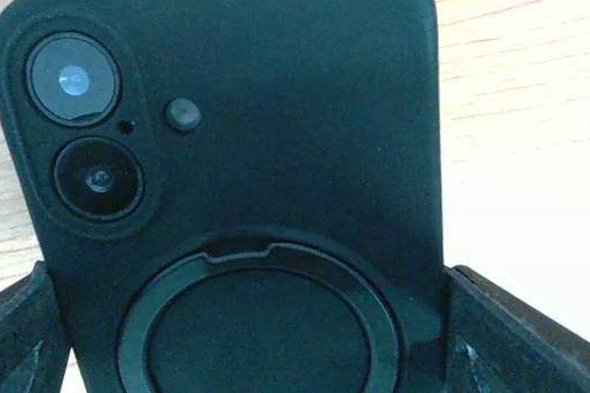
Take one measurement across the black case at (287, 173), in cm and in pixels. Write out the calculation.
Physical size: about 7.3 cm
Endpoints: (21, 182), (439, 169)
Apparent size = sqrt((439 - 21)^2 + (182 - 169)^2) = 418 px
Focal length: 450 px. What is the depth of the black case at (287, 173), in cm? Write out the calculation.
Depth = focal length * physical size / apparent size = 450 * 7.3 / 418 = 7.9 cm
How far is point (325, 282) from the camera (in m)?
0.081
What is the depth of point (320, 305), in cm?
8.3
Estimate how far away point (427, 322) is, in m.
0.084
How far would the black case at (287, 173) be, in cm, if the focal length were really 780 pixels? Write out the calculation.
Depth = focal length * physical size / apparent size = 780 * 7.3 / 418 = 13.6 cm
